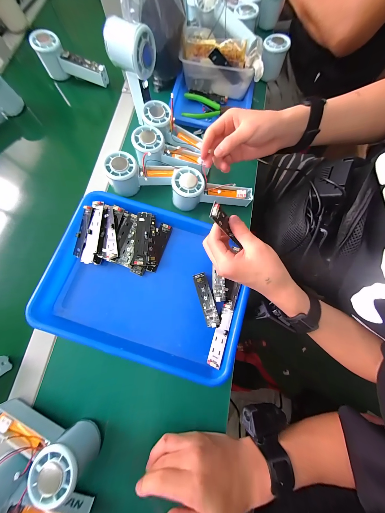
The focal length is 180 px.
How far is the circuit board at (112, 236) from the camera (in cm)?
30.4
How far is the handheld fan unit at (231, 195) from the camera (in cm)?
33.6
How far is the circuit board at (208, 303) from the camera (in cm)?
30.5
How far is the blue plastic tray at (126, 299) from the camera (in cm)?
30.7
